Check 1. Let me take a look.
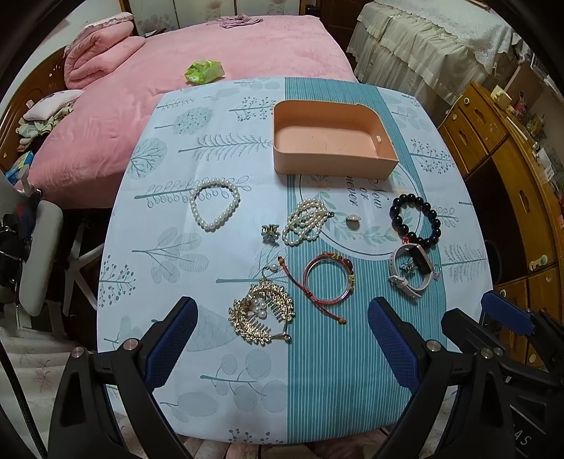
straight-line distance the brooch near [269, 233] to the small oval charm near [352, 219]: 108 millimetres.
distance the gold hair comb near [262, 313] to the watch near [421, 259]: 211 millimetres.
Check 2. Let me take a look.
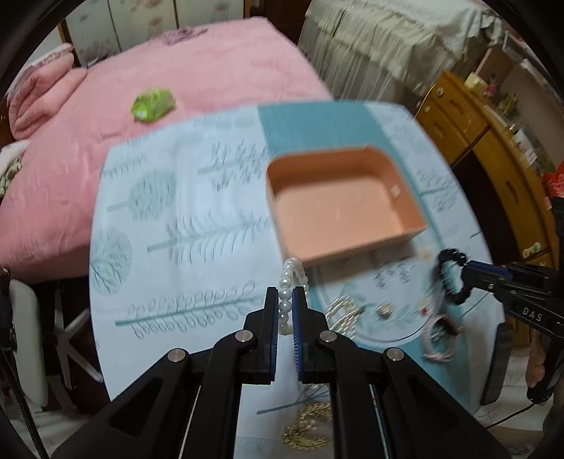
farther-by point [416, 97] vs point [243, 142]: 472 millimetres.
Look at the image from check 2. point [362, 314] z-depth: 227 millimetres.
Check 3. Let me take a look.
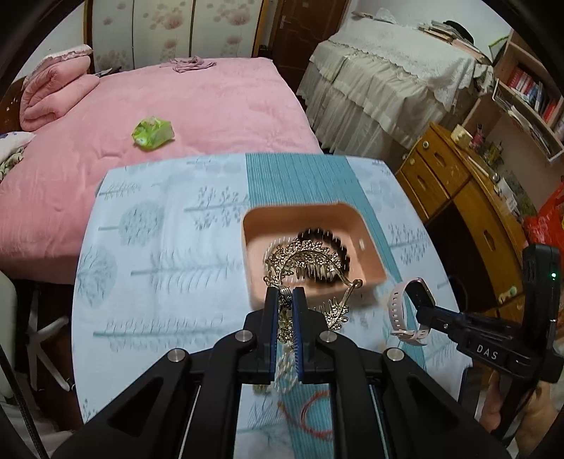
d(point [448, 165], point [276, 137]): 738 millimetres.
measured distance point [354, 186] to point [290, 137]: 373 millimetres.
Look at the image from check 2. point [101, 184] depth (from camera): 267 millimetres.
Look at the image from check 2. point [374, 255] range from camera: 254 millimetres.
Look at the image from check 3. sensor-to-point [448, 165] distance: 686 millimetres.
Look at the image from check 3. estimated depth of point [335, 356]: 69 millimetres.
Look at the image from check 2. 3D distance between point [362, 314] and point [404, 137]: 351 millimetres.
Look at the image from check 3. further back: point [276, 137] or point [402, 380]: Point [276, 137].
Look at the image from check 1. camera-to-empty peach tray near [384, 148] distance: 290 millimetres.
